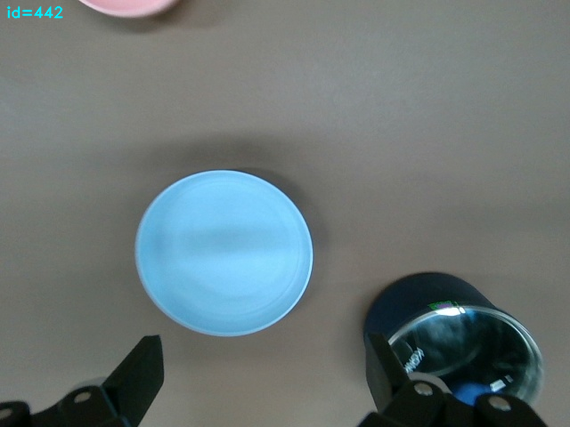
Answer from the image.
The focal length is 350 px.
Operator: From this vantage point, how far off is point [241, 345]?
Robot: 17.7 inches
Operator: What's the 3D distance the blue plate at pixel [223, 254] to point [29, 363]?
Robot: 12.7 inches
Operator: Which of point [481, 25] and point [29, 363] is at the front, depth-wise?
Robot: Point [481, 25]
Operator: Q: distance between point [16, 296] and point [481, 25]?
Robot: 24.7 inches
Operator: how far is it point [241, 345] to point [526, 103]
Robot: 17.2 inches
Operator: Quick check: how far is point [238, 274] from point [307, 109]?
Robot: 8.1 inches
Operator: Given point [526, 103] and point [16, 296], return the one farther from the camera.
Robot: Point [16, 296]
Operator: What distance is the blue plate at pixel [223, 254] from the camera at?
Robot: 16.0 inches
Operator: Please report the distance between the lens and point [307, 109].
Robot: 14.6 inches
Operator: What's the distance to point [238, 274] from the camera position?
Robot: 16.2 inches
